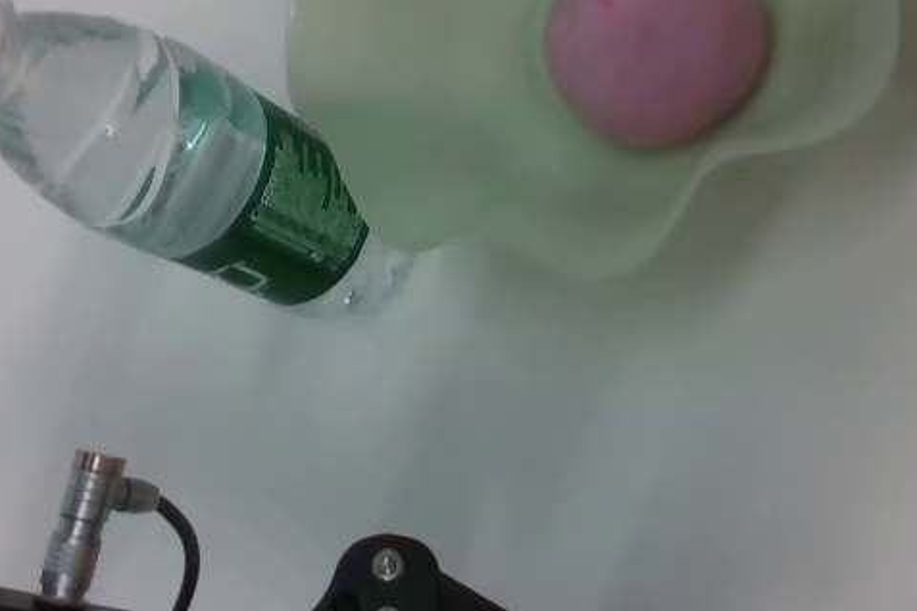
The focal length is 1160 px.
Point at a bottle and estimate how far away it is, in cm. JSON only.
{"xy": [114, 120], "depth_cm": 31.1}
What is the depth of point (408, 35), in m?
0.399
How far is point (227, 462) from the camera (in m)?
0.425
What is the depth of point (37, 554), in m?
0.462
